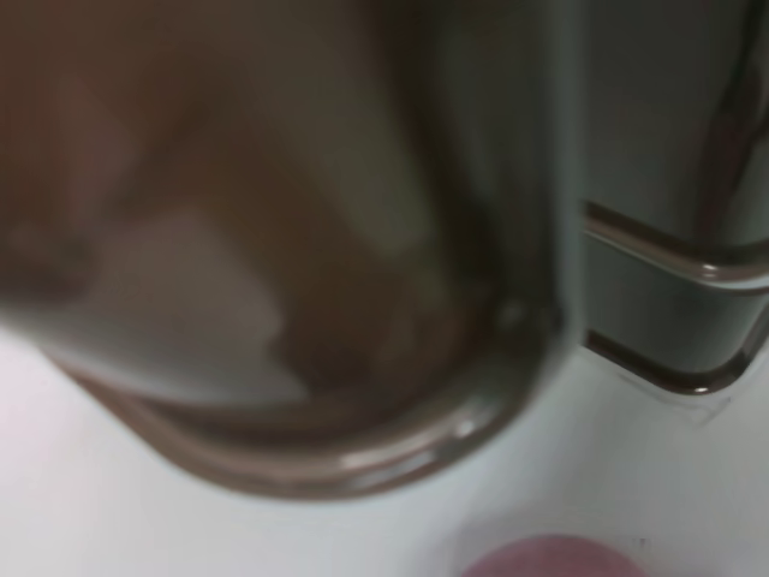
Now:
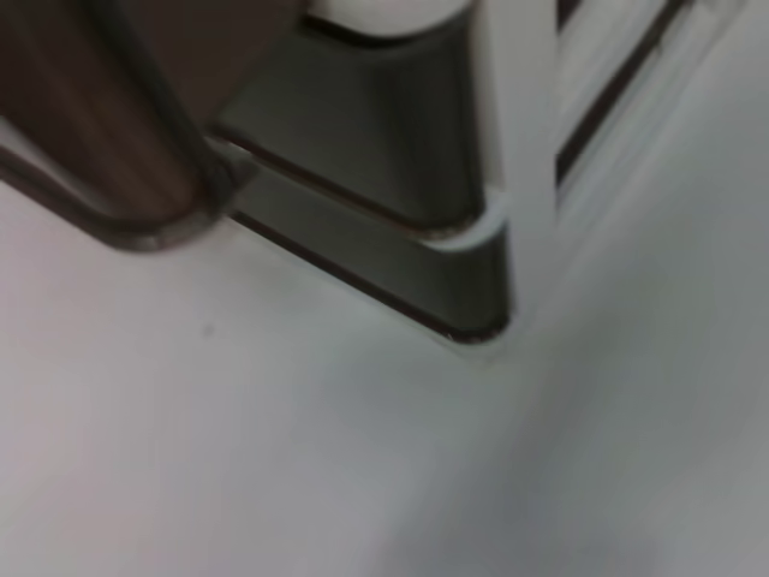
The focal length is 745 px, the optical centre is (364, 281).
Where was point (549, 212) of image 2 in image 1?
out of view
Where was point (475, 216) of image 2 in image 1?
out of view
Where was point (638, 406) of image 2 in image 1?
out of view
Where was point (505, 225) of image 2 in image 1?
out of view
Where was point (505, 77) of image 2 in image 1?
out of view
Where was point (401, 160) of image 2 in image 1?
[723, 156]
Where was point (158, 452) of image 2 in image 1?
[252, 519]
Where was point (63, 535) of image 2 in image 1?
out of view
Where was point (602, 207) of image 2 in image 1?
out of view
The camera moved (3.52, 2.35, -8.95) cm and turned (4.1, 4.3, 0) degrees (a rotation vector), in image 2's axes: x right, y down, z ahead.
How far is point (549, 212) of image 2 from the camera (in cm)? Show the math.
In image 1: out of view, so can't triangulate
Estimated depth ≈ 28.2 cm
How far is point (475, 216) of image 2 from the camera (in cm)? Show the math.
In image 1: out of view, so can't triangulate
Estimated depth ≈ 23.4 cm
